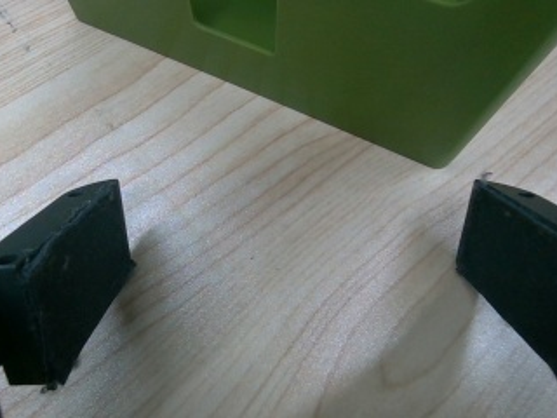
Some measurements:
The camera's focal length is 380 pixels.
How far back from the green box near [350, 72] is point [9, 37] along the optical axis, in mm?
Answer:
31mm
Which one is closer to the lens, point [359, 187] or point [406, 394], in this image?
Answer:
point [406, 394]
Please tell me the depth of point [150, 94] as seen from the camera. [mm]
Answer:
121mm
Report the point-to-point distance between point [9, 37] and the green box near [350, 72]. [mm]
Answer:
120mm
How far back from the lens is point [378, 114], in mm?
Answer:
105mm
